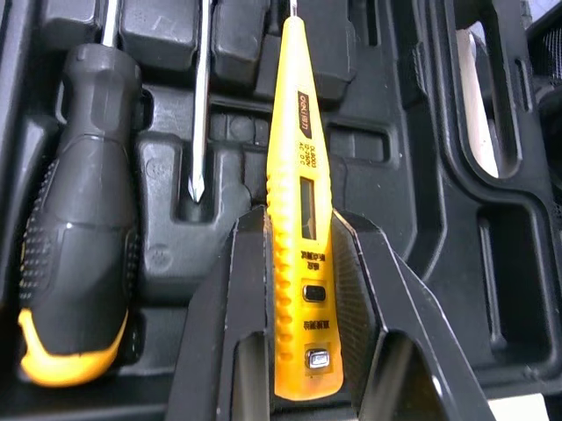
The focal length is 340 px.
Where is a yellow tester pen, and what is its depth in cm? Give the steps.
Position in the image: (299, 174)
Edge pixels: (267, 201), (331, 199)
Size in the image = √((331 − 267)² + (201 − 199)²) = 64 px
True size ≈ 1.8 cm
Depth = focal length × true size / size in the image = 340 × 1.8 / 64 = 9.6 cm
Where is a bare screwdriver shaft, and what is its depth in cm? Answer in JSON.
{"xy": [201, 105], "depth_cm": 10.8}
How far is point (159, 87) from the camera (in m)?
0.11
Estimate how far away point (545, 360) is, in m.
0.12
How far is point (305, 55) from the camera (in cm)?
11.8
